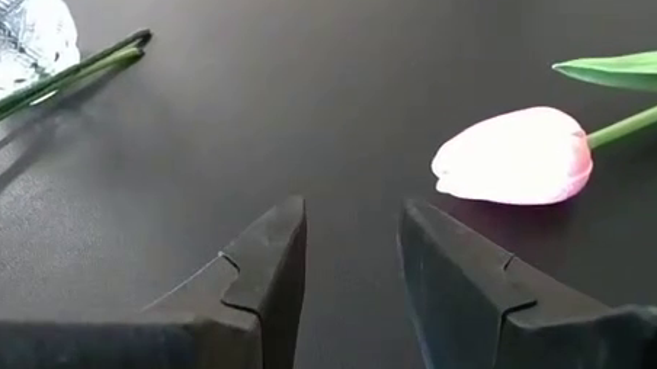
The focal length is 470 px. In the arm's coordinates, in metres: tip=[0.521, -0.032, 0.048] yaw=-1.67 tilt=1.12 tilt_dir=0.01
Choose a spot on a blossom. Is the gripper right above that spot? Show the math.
Blossom: pixel (515, 154)
Going straight down, the gripper lands at: (384, 316)
Gap right in the picture ~ 0.047 m
Gap up in the picture ~ 0.035 m
Picture right, in the arm's axes = (cos(yaw), sin(yaw)) = (cos(-1.67), sin(-1.67)) = (-0.099, -0.995)
Picture up, in the arm's axes = (-sin(yaw), cos(yaw)) = (0.995, -0.099)
Move = gap right * picture right + gap up * picture up = 0.047 * (-0.099, -0.995) + 0.035 * (0.995, -0.099) = (0.030, -0.050) m
Goal = tip + move = (0.521, -0.032) + (0.030, -0.050) = (0.551, -0.082) m
Distance to move = sqrt(0.030**2 + (-0.050)**2) = 0.058 m
Lined up (within 0.02 m)? 0.058 >= 0.02, so no
